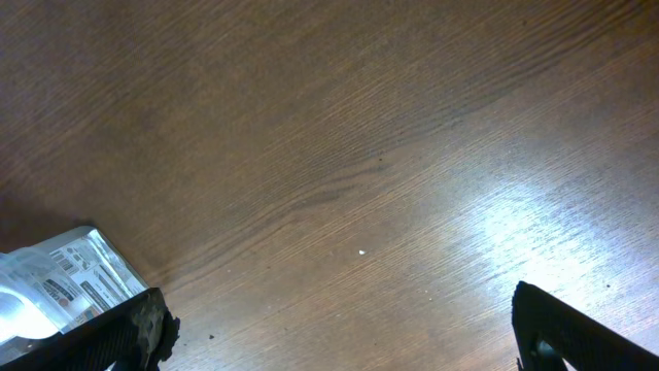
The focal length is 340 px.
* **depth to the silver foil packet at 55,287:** 256mm
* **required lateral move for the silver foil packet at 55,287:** Left
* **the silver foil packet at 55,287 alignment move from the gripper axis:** Left 211mm and down 108mm
